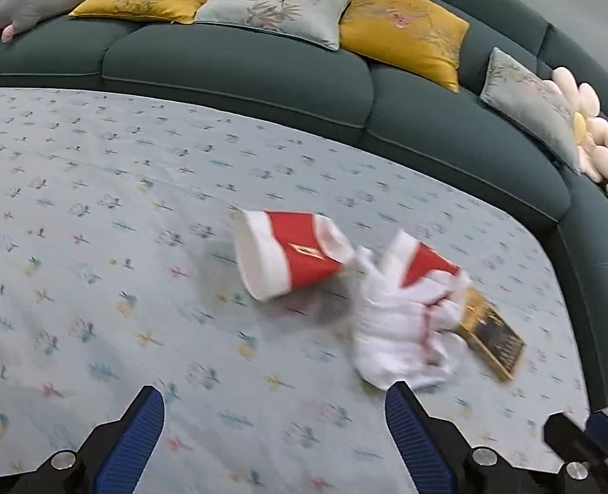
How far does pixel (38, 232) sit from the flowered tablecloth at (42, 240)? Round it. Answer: Approx. 1 cm
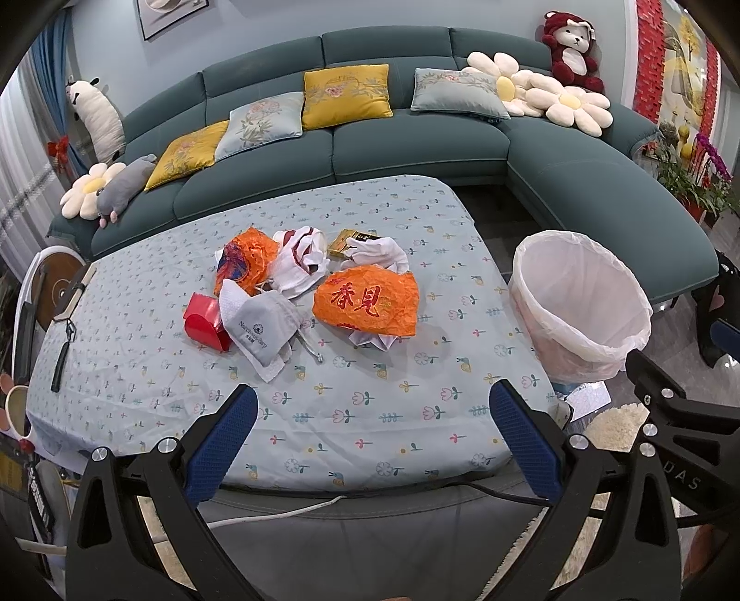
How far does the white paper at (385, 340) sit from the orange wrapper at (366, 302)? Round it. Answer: Approx. 5 cm
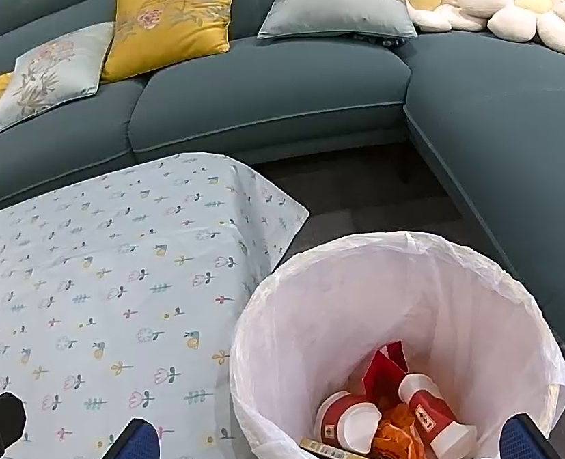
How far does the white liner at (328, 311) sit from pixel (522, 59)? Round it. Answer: Approx. 94 cm
